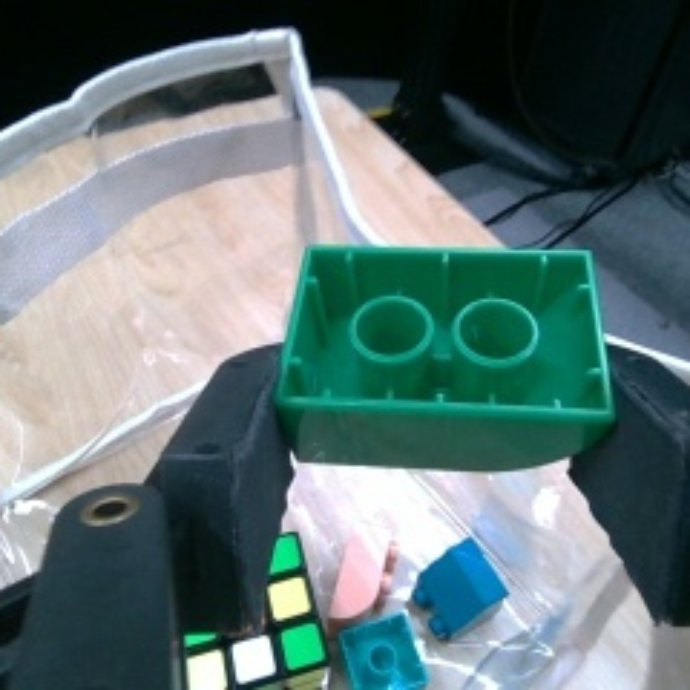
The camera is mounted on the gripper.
Question: Which side of the blue block @ <461, 590> would you tap to send it away from the middle of the picture, right or left?
Answer: left

Question: Suppose both were swapped for identical balls at the same spots. Which ball would appear larger, the green block @ <461, 380> or the blue block @ <461, 590>?
Answer: the green block

Question: If the robot turns its camera a little to the right, does the blue block @ <461, 590> move toward the middle of the view?
Answer: yes

Question: If a depth map placed the blue block @ <461, 590> at the distance where the green block @ <461, 380> really is, would the mapped distance for the blue block @ <461, 590> be too high or too low?
Answer: too low

Question: Sorting the image centre and the green block @ <461, 380> by x descending, which comes first, the centre or the object?
Answer: the object

Question: After spinning the image half a turn, is the green block @ <461, 380> on the left-hand side?
Answer: yes

